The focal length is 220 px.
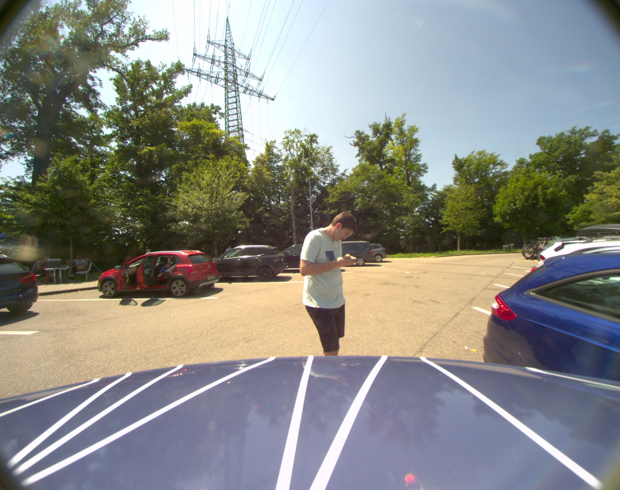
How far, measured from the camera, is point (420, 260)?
18747mm

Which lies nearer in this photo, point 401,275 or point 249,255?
point 249,255

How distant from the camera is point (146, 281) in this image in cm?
654

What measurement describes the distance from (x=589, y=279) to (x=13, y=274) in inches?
393

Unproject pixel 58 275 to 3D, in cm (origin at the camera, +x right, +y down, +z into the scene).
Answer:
(-1144, 126, 987)

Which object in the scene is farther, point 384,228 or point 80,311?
point 384,228

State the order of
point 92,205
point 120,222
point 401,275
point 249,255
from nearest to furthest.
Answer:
point 249,255 → point 401,275 → point 92,205 → point 120,222

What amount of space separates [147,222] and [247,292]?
18.6 m

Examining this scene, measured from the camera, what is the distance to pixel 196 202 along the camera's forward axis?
627 inches

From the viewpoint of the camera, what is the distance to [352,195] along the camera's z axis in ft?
101

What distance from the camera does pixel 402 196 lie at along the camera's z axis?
91.7 ft

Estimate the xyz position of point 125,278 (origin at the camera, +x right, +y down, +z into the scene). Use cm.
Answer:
(-596, 98, 697)

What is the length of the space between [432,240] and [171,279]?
36.7 meters

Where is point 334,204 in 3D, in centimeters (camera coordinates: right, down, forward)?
(279, -525, 2657)

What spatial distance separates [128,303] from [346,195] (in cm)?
2794

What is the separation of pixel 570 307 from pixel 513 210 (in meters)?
31.9

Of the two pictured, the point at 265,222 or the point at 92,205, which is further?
the point at 265,222

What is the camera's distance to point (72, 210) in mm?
11403

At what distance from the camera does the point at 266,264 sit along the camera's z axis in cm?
940

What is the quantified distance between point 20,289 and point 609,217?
27.7m

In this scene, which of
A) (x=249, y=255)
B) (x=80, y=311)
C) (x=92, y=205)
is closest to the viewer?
(x=80, y=311)

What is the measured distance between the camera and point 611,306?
1.24m

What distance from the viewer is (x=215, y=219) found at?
620 inches
